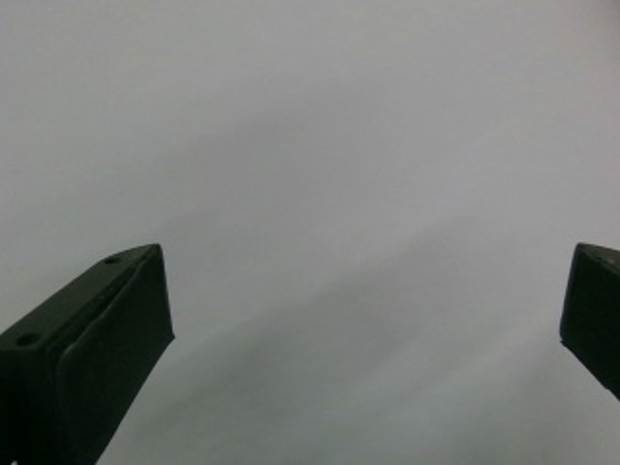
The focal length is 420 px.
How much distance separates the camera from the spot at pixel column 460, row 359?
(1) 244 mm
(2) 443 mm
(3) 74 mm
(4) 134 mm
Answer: 4
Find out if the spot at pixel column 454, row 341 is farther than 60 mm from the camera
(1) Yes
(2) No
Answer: 1
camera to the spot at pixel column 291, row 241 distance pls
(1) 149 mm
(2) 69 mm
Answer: 1
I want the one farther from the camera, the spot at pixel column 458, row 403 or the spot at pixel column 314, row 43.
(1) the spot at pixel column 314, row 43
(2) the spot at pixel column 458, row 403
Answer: 1
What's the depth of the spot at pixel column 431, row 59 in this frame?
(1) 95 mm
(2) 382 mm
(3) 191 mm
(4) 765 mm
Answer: 3
